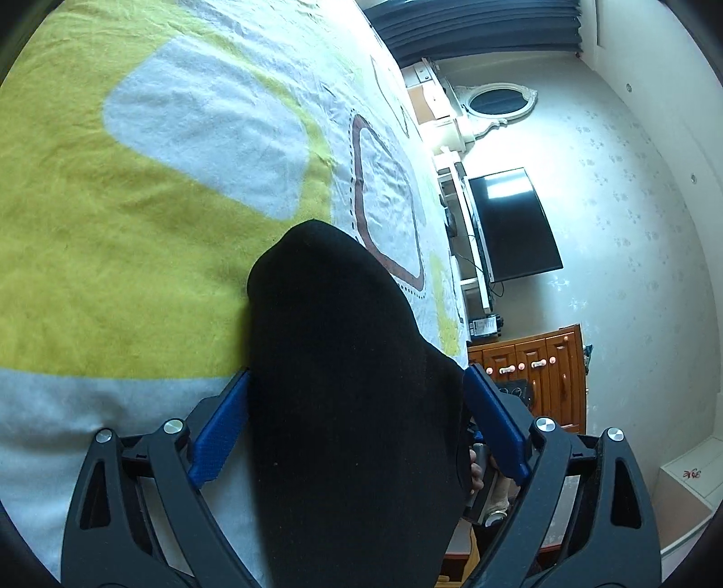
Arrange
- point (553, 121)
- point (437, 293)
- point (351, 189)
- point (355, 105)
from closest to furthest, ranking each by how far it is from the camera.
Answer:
1. point (351, 189)
2. point (355, 105)
3. point (437, 293)
4. point (553, 121)

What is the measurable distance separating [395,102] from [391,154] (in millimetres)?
363

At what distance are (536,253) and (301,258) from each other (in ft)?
5.875

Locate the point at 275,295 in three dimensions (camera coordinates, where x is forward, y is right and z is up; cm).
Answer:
(10.5, -3.4, -0.1)

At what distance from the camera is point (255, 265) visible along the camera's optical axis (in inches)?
4.39

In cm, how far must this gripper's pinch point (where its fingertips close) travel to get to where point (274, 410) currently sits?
5.0

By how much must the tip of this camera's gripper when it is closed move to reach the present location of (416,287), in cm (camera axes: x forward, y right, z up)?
(21.8, 7.1, 4.1)

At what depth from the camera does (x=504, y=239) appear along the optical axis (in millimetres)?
1621

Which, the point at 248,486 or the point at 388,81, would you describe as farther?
the point at 388,81

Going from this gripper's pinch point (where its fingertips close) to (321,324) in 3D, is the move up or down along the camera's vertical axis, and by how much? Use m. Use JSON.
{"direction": "up", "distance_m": 0.023}

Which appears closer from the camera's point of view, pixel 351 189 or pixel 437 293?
pixel 351 189

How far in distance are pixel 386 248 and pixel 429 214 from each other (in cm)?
35.7

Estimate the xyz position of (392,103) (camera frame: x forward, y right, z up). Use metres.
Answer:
(0.557, 0.074, 0.456)

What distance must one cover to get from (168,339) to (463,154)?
2.602 m

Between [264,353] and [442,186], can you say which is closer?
[264,353]

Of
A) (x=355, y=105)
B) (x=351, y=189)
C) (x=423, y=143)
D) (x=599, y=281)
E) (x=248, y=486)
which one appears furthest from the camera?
(x=599, y=281)

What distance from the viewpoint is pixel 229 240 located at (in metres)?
0.108

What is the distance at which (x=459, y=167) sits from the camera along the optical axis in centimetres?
194.6

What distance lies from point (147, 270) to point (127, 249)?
0.035 ft

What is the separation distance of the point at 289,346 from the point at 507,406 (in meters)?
0.082

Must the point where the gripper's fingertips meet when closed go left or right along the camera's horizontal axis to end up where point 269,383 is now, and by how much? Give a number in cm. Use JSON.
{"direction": "left", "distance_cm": 3.4}

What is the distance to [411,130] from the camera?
0.719 m

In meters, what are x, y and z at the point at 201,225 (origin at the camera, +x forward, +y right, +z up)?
(0.095, -0.063, 0.027)

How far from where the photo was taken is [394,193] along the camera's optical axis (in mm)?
352

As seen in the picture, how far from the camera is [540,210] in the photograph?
60.66 inches

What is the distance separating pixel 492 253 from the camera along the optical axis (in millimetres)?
1630

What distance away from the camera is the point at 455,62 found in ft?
7.213
